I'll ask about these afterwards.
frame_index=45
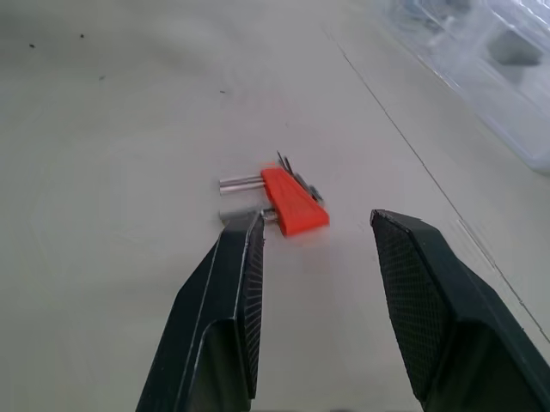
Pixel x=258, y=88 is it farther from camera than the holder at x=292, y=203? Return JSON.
{"value": true}
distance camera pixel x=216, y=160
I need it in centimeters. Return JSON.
{"value_cm": 22.3}
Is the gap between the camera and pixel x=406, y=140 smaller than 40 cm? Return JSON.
{"value": true}
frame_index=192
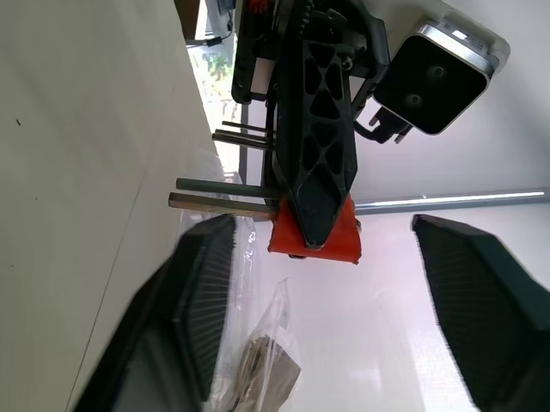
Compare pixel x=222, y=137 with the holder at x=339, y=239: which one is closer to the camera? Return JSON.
{"value": "holder at x=339, y=239"}
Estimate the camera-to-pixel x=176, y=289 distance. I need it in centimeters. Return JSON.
{"value_cm": 6.4}
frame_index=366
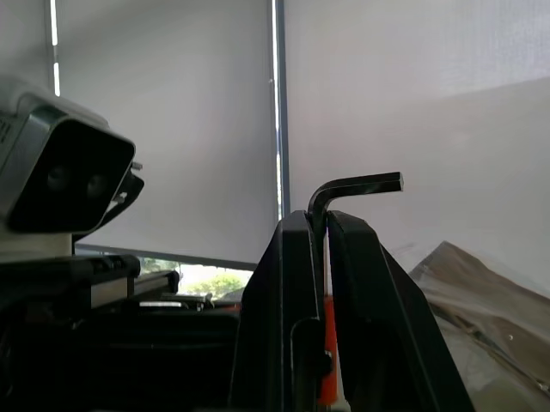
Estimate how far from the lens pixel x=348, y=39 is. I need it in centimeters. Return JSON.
{"value_cm": 72.7}
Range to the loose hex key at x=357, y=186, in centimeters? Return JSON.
{"value_cm": 9.4}
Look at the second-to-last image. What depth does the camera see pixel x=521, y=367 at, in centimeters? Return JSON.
{"value_cm": 6.1}
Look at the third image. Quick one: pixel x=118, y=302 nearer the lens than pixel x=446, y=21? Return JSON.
{"value": true}
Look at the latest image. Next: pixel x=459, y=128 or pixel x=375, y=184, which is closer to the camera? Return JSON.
{"value": "pixel x=375, y=184"}
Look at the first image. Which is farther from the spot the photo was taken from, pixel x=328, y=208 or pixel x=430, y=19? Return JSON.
{"value": "pixel x=430, y=19"}
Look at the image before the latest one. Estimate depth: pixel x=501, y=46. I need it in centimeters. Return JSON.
{"value_cm": 13.6}
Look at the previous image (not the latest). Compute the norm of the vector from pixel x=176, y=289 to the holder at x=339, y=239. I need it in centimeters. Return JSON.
{"value_cm": 5.8}
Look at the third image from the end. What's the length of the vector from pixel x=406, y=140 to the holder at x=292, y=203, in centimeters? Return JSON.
{"value_cm": 17.5}
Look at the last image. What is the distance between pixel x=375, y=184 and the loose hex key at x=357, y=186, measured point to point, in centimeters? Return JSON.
{"value_cm": 0.5}
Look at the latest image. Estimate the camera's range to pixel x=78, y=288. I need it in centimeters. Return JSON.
{"value_cm": 11.3}
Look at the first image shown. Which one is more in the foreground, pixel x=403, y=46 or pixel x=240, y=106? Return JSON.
{"value": "pixel x=240, y=106"}
